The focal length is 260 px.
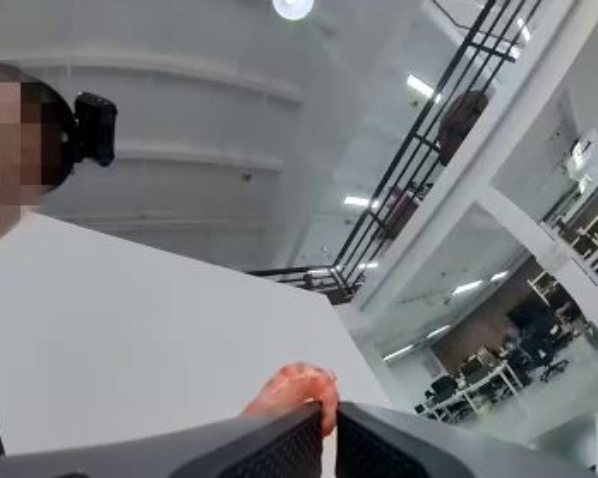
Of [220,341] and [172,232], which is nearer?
[220,341]

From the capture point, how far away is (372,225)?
400.5cm

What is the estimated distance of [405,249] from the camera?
10.073 ft

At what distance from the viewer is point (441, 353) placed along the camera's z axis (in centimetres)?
630.9

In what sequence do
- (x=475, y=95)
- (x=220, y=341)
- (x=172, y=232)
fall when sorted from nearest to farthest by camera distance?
1. (x=220, y=341)
2. (x=475, y=95)
3. (x=172, y=232)

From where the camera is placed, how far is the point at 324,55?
13.639 ft

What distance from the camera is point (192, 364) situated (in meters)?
0.981

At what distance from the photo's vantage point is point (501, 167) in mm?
2113

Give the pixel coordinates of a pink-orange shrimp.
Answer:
(292, 393)

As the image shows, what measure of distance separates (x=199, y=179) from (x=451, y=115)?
428.0 cm

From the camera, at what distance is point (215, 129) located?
4.425m

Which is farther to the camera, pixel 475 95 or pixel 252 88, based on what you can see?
pixel 252 88

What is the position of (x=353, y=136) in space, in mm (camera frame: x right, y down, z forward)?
(1079, -2133, 5152)

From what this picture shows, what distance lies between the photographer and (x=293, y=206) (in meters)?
5.867

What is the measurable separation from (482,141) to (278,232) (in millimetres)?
4700

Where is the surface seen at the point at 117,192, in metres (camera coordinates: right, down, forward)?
(-3.329, -0.923, 4.385)

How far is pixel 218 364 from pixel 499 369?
6256mm

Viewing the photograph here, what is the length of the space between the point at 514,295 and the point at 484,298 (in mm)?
849
